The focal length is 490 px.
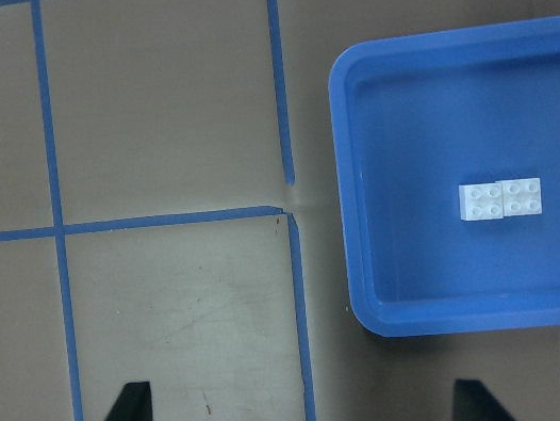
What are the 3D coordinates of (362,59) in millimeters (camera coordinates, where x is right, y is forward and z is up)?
(72, 435, 133)

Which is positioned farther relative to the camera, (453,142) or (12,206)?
(12,206)

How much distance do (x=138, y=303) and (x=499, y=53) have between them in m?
0.415

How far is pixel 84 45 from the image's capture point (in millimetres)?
488

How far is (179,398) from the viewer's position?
1.624ft

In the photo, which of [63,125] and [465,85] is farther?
[63,125]

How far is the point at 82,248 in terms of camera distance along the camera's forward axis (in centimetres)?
49.7

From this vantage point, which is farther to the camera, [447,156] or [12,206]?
[12,206]

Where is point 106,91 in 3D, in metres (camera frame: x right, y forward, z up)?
(-0.173, 0.488, 0.119)

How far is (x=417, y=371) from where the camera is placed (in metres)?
0.474

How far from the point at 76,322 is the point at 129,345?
0.199ft

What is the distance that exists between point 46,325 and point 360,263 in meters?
0.326

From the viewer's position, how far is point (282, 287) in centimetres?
48.1

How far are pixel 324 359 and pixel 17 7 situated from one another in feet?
1.532

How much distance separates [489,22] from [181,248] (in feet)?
1.177

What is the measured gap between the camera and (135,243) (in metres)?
0.492

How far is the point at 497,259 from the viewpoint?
463mm

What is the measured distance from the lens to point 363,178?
0.469 meters

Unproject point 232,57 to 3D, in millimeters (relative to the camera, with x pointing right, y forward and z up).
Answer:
(-46, 476, 148)

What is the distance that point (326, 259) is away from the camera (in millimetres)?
477

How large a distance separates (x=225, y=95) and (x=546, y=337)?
378 millimetres
